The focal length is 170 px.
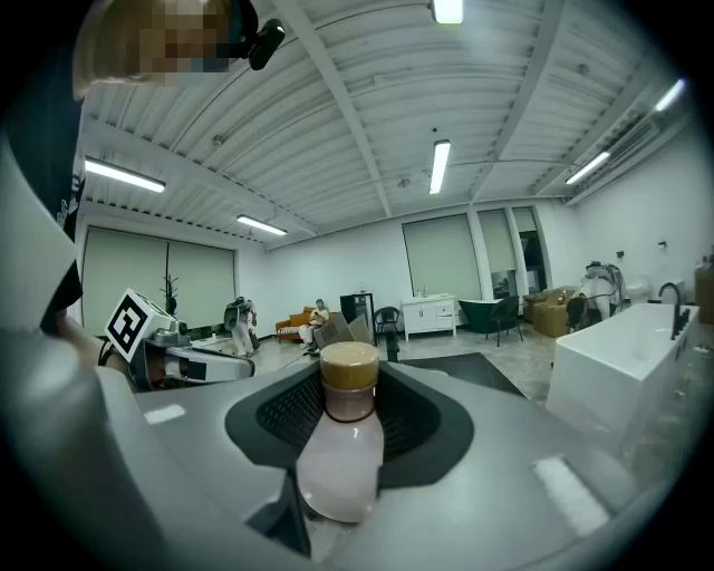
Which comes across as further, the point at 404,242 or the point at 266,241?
the point at 266,241

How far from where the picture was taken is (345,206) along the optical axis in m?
3.248

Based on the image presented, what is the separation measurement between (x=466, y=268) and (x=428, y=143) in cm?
262.8

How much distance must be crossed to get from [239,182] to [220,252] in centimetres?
251.8

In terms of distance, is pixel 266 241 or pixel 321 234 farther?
pixel 266 241

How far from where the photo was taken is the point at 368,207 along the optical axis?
3.414m

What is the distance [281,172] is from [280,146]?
0.467 m

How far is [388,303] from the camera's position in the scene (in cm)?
369.7

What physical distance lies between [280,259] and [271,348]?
8.073ft

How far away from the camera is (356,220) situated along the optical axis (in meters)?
3.743

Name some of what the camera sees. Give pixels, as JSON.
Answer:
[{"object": "small pale pink bottle", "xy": [340, 451]}]

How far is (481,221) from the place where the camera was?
10.343 feet

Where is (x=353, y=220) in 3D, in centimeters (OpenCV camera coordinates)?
(-9.0, -146.4, 376.9)

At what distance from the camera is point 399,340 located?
3115 mm

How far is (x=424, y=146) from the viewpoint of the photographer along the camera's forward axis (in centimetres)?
175.0

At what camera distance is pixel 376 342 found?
3.032m

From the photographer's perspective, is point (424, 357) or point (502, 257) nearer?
point (424, 357)

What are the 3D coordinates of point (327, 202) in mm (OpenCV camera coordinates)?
(-558, -1532, 2985)
